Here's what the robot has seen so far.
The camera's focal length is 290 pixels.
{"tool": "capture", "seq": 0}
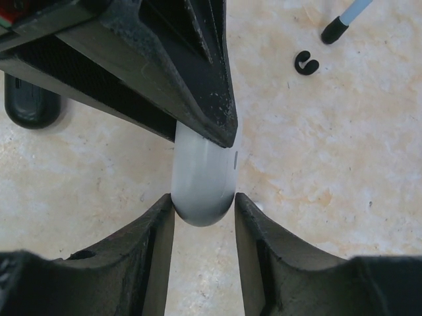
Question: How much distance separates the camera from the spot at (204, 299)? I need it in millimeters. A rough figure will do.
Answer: ~249 mm.

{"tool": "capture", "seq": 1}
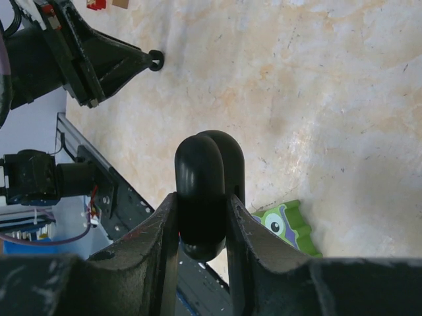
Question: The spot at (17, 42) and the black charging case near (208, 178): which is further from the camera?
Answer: The spot at (17, 42).

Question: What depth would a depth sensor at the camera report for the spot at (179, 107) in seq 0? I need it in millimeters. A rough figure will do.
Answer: ~89 mm.

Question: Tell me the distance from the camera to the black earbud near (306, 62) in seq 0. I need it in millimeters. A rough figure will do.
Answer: ~316 mm.

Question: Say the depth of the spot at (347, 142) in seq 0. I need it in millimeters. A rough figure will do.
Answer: ~314 mm.

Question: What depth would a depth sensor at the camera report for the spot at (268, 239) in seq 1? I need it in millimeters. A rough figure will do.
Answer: ~88 mm.

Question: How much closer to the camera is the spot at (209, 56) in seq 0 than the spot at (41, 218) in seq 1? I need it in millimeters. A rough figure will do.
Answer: 711 mm.

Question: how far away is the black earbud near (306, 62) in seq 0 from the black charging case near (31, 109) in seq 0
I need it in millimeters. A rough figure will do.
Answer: ~272 mm.

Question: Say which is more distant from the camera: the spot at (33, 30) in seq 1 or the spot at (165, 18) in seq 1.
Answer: The spot at (165, 18) in seq 1.

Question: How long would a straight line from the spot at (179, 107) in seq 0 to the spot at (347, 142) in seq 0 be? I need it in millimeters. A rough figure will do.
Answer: ~277 mm.

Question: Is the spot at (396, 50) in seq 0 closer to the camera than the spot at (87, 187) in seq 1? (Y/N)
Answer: Y.

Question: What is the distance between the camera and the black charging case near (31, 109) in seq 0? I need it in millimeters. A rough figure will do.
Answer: ~220 mm.

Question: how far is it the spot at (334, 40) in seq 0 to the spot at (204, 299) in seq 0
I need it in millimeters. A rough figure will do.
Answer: ~307 mm.

